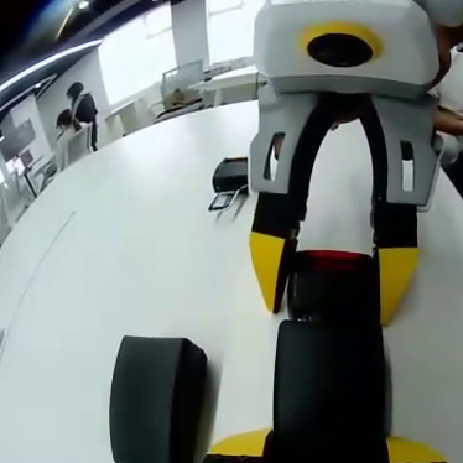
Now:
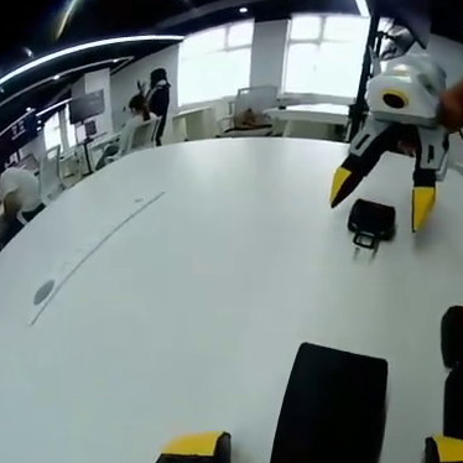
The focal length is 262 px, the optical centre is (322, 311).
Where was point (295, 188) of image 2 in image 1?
[183, 165]
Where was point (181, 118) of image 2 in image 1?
[114, 116]
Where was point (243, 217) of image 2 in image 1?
[130, 212]
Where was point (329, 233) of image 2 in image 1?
[201, 203]
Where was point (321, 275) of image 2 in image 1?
[181, 251]
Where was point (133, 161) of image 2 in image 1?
[59, 182]
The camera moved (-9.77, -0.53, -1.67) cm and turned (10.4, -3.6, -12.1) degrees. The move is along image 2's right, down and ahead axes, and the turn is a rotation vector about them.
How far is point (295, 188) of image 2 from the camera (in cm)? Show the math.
Match in image 1: (183, 165)
Lens distortion: too large to triangulate
Depth by eye ≈ 35.9 cm
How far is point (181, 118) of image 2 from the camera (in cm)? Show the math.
Match in image 1: (114, 116)
Lens distortion: too large to triangulate
Depth by eye ≈ 270.5 cm
